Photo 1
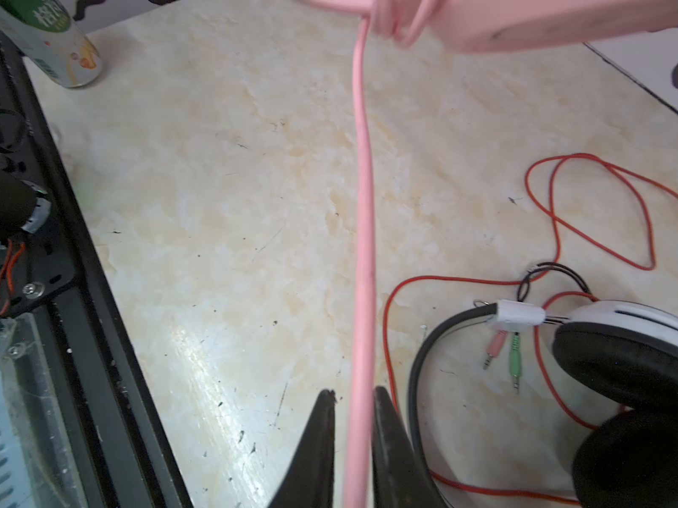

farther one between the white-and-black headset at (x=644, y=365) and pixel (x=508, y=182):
pixel (x=508, y=182)
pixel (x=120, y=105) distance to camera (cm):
37
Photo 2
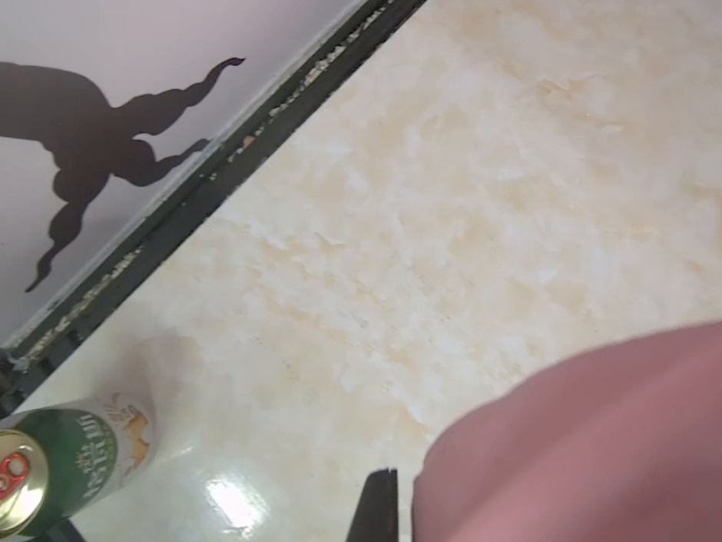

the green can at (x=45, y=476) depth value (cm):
32
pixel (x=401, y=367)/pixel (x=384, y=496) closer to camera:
pixel (x=384, y=496)
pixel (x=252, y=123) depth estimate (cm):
48
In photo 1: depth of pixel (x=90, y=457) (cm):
25
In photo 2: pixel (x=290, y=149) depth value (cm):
44
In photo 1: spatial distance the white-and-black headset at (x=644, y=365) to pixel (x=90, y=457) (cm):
42
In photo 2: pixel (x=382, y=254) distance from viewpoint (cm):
42
